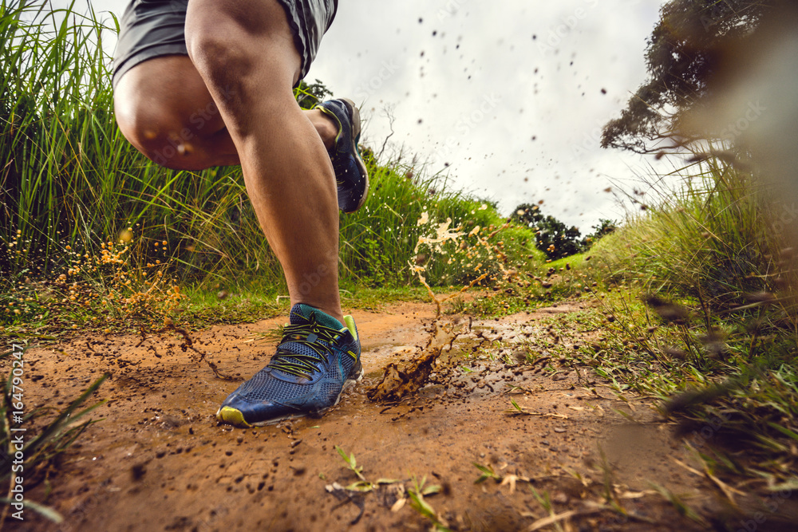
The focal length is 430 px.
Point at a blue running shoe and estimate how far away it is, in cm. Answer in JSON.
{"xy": [299, 372], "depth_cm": 66.7}
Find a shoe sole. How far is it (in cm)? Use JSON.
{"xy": [242, 423], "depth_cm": 60.3}
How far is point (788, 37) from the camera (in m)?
0.677
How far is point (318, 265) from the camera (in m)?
0.693
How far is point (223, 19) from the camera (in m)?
0.627
